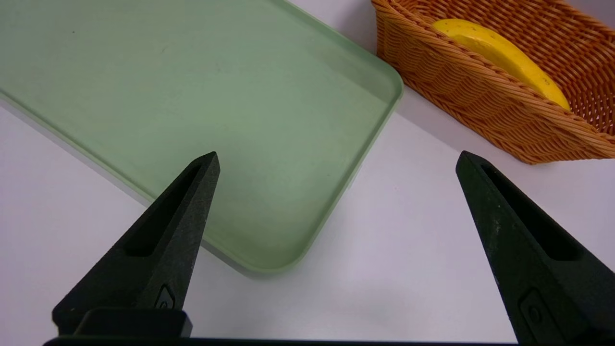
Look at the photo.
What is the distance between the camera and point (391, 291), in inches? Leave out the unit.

9.8

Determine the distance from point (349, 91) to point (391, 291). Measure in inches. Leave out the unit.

8.0

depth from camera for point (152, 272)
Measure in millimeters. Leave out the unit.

67

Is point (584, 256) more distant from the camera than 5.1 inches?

no

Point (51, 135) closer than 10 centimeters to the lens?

no

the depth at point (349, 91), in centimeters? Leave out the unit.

33.2

